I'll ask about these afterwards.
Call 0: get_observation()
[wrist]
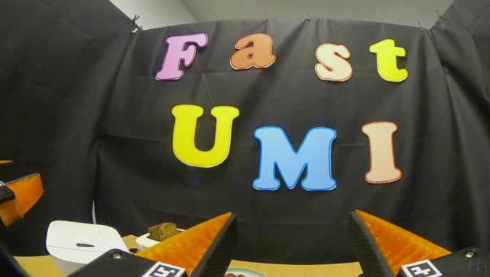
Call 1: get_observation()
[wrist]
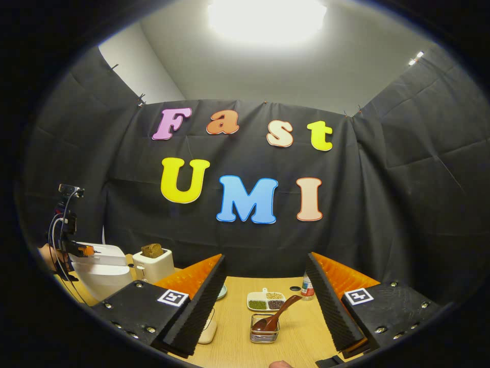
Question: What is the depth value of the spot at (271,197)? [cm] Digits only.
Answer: 98.1

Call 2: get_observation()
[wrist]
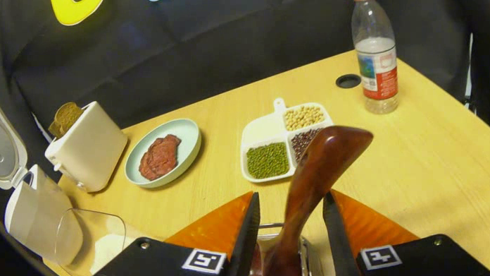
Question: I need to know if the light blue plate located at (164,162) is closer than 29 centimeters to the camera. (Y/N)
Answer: N

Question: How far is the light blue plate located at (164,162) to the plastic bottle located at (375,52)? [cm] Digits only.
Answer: 43.6

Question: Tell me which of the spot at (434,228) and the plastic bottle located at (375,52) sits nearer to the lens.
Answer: spot at (434,228)

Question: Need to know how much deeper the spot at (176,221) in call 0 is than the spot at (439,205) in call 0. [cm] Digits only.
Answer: 31.0

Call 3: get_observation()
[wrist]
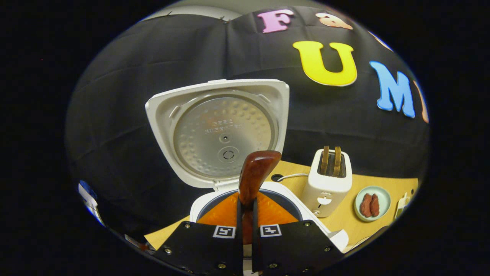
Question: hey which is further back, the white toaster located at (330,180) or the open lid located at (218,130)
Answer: white toaster

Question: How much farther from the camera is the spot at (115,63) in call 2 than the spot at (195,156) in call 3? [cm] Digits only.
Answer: 44.6

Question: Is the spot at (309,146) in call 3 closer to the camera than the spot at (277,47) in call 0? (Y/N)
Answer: Y

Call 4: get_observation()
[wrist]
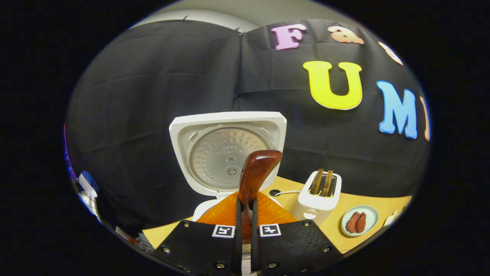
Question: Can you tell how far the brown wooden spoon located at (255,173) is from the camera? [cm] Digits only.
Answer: 9.0

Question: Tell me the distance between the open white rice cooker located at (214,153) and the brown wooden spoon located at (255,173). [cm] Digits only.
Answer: 17.7

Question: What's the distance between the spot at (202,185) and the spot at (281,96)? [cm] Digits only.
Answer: 63.4

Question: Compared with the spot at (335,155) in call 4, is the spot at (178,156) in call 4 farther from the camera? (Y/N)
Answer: N

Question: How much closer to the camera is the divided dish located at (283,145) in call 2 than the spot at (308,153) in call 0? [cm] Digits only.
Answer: 57.9

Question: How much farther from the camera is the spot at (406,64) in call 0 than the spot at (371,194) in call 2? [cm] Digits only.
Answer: 70.6

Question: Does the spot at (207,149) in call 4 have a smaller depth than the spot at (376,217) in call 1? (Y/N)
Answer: Y

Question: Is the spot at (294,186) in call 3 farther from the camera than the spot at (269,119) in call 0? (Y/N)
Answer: N

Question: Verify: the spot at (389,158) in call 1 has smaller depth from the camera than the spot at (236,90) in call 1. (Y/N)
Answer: Y

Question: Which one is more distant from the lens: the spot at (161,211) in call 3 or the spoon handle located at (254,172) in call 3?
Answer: spot at (161,211) in call 3

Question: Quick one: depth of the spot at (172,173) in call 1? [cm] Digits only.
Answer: 97.3

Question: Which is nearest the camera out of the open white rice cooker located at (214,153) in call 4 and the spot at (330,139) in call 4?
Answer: open white rice cooker located at (214,153) in call 4

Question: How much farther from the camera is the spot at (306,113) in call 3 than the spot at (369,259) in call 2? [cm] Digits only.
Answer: 48.1

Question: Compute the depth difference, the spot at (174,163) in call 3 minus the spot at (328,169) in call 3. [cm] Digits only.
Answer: -8.5

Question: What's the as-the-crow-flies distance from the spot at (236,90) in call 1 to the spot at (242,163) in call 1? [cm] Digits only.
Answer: 203.2

